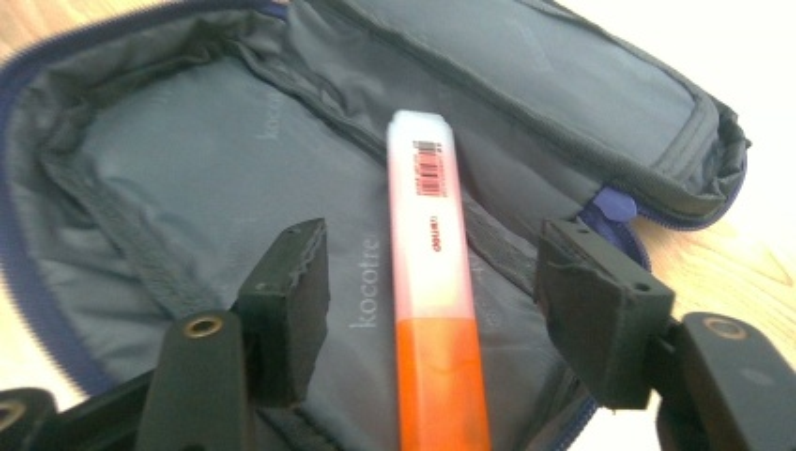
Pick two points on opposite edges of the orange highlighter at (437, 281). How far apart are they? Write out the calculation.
Actual span ≈ 2.5 cm
Opposite edges: (394, 284), (471, 279)
Span in the image = √((471 - 394)² + (284 - 279)²) = 77 px
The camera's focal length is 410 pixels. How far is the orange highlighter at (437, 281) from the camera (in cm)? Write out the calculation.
Depth = focal length · actual span / span in the image = 410 · 2.5 / 77 = 13.3 cm
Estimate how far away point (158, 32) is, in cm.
16.7
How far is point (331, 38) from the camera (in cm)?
17.6
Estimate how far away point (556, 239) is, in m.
0.091
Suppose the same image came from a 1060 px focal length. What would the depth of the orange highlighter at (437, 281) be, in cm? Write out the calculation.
Depth = focal length · actual span / span in the image = 1060 · 2.5 / 77 = 34.4 cm
